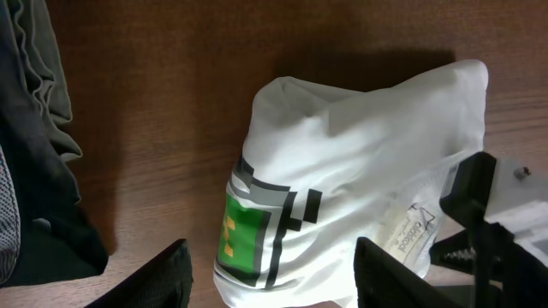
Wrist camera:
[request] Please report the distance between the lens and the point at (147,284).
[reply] I'd estimate 0.065 meters.
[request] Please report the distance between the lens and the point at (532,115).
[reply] I'd estimate 0.266 meters.
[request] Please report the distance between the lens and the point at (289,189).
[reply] I'd estimate 0.195 meters.
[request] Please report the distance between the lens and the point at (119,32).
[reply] I'd estimate 0.186 meters.
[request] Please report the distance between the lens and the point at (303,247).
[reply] I'd estimate 0.214 meters.
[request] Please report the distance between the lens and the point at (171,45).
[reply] I'd estimate 0.194 meters.
